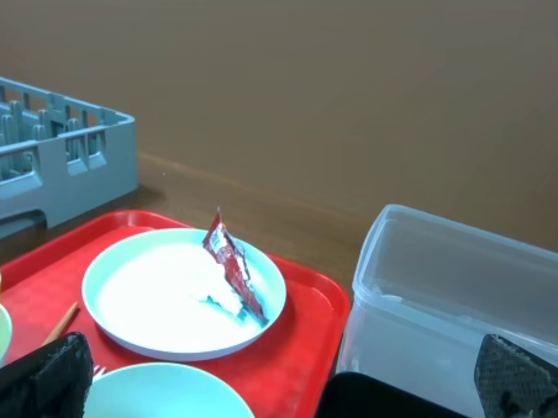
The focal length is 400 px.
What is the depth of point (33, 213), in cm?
43.4
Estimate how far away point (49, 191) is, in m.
0.439
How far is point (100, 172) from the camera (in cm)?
50.3
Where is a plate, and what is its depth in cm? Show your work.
Location: (183, 294)
Edge pixels: (83, 294), (285, 294)
Span in pixels = 285 - 83 = 202 px
Actual span ≈ 17.9 cm
Depth = focal length · actual span / span in pixels = 400 · 17.9 / 202 = 35.4 cm
